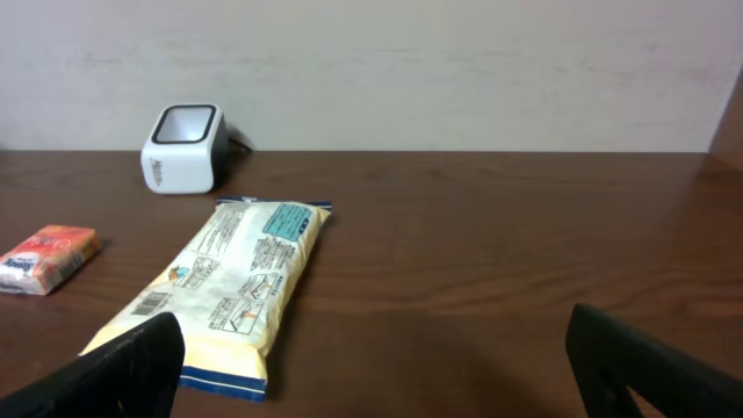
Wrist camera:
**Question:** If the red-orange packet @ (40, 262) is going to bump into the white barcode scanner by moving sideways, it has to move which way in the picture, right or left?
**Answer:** right

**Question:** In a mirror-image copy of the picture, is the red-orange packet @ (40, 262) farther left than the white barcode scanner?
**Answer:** no

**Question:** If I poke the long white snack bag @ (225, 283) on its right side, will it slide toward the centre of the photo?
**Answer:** no

